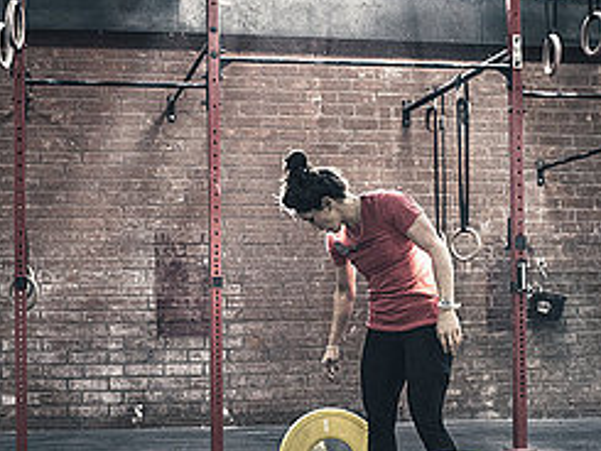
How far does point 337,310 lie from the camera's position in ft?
12.5

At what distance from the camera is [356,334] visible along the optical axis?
743 centimetres

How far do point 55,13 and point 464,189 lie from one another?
3668 mm

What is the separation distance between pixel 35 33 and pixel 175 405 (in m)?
3.30

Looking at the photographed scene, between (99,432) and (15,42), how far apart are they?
3.24 m

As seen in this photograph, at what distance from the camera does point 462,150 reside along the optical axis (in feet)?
25.4

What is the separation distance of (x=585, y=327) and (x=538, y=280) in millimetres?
593

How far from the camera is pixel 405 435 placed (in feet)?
21.8

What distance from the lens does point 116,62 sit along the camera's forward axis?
7.23 metres

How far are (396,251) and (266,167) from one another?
4.15m

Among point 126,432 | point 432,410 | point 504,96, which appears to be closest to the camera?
point 432,410

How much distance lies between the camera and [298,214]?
11.2ft

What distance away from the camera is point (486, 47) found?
26.3ft

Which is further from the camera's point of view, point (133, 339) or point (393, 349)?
point (133, 339)

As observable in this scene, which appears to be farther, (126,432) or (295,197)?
(126,432)

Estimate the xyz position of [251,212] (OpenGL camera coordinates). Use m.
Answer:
(-0.42, 0.11, -7.27)

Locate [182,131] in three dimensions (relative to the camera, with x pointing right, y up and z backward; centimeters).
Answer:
(-100, 79, -727)

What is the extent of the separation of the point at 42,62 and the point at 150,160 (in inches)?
47.7

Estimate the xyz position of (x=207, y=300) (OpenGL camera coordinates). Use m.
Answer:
(-0.78, -0.62, -7.09)

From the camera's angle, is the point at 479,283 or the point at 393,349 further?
the point at 479,283

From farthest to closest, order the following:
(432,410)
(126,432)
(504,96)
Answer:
(504,96) > (126,432) > (432,410)

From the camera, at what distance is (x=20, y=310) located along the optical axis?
5.32 meters

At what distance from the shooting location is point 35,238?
22.4 ft
